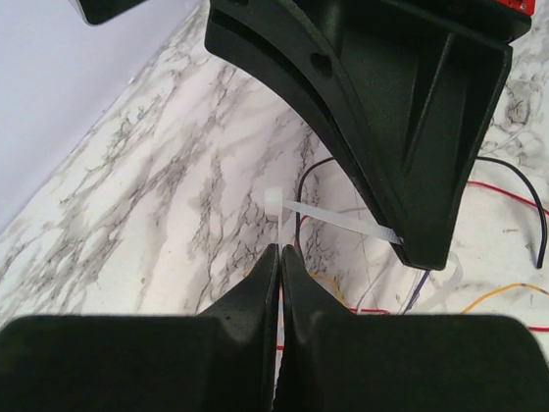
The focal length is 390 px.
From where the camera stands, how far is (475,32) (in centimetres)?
12.3

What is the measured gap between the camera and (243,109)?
43.7 cm

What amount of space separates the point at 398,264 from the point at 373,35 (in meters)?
0.166

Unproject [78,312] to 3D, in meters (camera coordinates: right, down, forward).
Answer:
(-0.179, 0.097, 0.354)

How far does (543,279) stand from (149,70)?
59.3 cm

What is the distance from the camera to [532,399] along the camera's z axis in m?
0.029

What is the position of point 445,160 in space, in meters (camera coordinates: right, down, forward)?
(0.060, -0.016, 0.133)

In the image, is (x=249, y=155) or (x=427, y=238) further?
(x=249, y=155)

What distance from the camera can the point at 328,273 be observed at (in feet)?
0.894

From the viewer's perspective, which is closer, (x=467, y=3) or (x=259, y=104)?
(x=467, y=3)

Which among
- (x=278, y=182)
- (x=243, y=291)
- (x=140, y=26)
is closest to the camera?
(x=243, y=291)

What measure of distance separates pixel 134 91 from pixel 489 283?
543 millimetres

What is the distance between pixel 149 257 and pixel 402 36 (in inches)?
11.79

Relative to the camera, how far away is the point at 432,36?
125 millimetres

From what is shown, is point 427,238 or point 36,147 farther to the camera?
point 36,147

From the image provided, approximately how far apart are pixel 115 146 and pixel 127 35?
0.246m

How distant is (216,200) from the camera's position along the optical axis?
366 mm

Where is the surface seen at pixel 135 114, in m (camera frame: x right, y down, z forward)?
(-0.194, -0.128, 0.540)

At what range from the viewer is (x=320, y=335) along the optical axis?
0.034m

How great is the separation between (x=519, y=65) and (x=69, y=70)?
579mm

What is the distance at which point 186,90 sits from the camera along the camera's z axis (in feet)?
1.703

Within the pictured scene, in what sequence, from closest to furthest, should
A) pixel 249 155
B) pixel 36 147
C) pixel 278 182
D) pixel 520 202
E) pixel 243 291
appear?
1. pixel 243 291
2. pixel 520 202
3. pixel 278 182
4. pixel 249 155
5. pixel 36 147

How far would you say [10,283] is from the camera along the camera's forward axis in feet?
1.392
